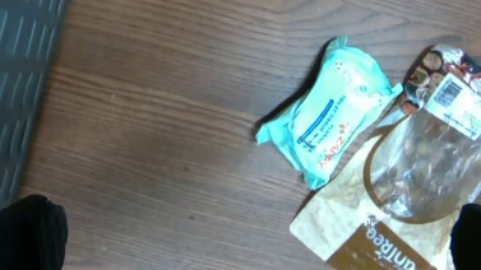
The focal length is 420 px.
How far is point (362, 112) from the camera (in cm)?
35.9
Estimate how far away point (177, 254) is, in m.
0.38
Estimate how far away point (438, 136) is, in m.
0.36
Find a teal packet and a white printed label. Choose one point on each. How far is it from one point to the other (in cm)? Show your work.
Teal packet: pixel (311, 131), depth ≈ 35.3 cm
White printed label: pixel (456, 105), depth ≈ 35.4 cm
Gap in the image plane ≈ 12.6 cm
Depth gap = 35.4 − 35.3 = 0.1 cm
Distance = √(gap in the image plane² + depth gap²) = √(12.6² + 0.1²) = 12.6 cm
